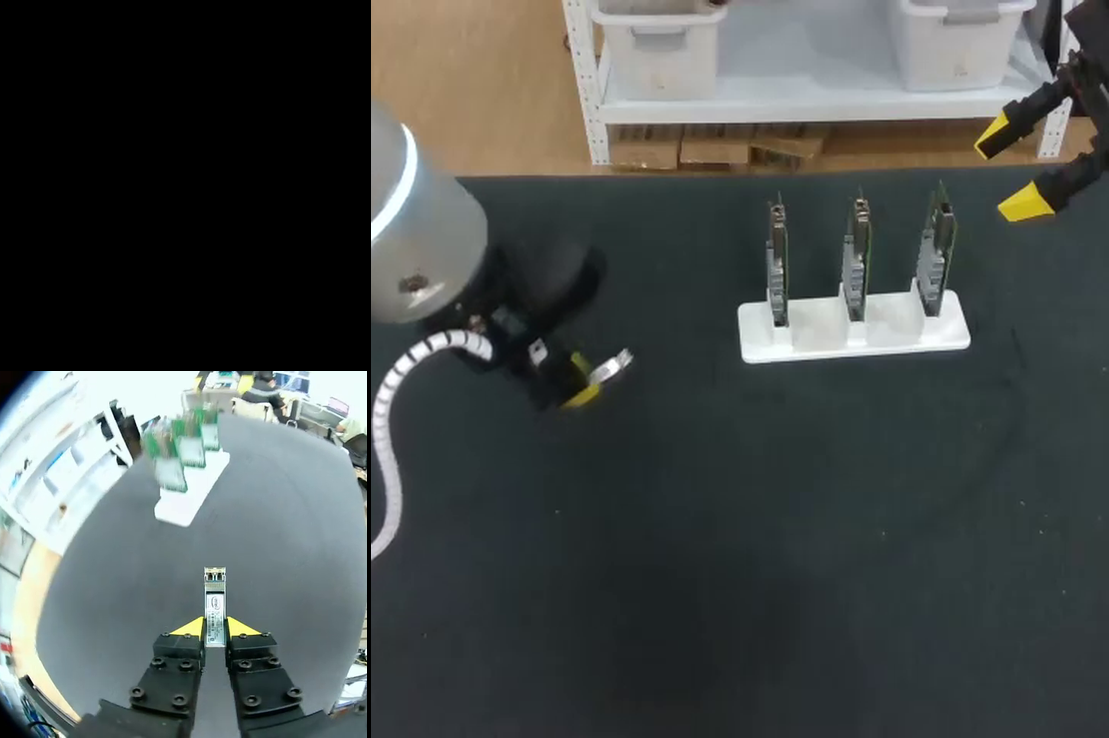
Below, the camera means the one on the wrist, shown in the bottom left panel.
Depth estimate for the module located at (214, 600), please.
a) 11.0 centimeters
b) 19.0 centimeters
a
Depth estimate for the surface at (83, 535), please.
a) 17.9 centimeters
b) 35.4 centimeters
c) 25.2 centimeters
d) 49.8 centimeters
b
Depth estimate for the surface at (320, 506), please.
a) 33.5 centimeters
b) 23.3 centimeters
b
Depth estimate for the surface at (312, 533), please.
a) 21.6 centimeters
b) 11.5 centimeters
a
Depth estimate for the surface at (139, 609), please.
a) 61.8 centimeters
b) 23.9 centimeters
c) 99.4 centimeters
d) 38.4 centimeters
b
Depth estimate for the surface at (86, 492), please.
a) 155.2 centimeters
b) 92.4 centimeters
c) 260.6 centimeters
a
